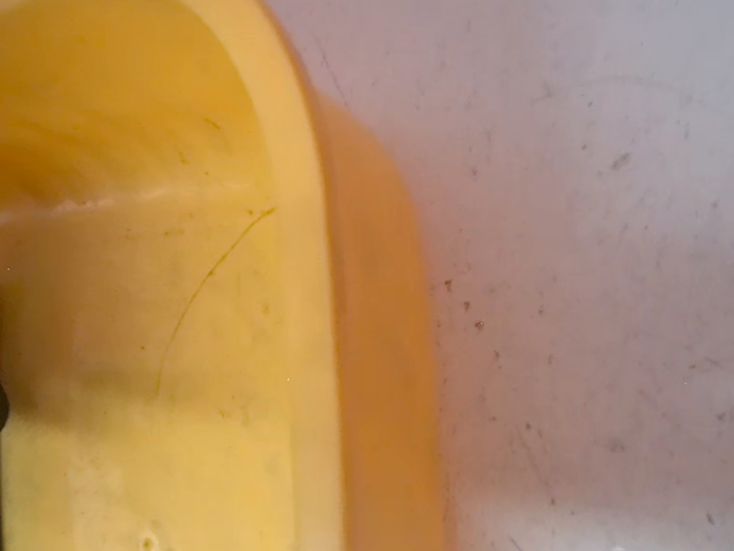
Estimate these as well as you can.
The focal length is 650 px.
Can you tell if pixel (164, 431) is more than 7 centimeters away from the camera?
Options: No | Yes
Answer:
Yes
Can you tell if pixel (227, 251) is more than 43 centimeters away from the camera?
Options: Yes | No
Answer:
No
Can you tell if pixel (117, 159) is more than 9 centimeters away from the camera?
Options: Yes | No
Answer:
Yes
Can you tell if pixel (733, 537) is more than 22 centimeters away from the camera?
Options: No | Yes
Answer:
No
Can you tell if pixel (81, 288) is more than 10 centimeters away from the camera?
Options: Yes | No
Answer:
Yes
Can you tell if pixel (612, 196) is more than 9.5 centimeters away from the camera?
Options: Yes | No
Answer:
Yes
